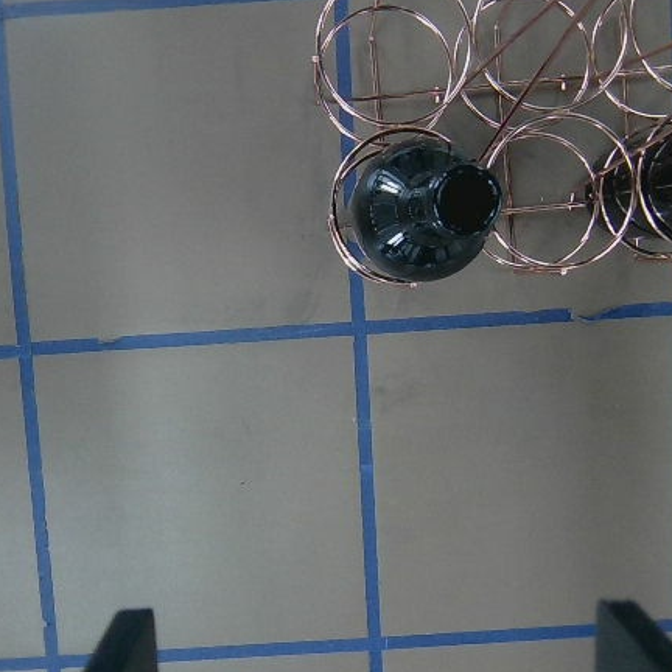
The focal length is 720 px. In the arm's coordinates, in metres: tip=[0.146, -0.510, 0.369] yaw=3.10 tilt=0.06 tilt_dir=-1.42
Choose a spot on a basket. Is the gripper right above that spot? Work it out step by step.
Basket: at (517, 75)
Spot straight below the gripper: (342, 419)
Offset right in the image ≈ 0.126 m
Offset up in the image ≈ 0.241 m
Image right, in the arm's axes = (cos(yaw), sin(yaw)) = (cos(3.10), sin(3.10)) = (-0.999, 0.042)
Image up, in the arm's axes = (-sin(yaw), cos(yaw)) = (-0.042, -0.999)
Move = offset right × image right + offset up × image up = 0.126 × (-0.999, 0.042) + 0.241 × (-0.042, -0.999) = (-0.136, -0.235) m
Goal = tip + move = (0.146, -0.510) + (-0.136, -0.235) = (0.010, -0.745) m
Length of the move = √((-0.136)² + (-0.235)²) = 0.272 m
Lined up (within 0.02 m)? 0.272 ≥ 0.02, so no
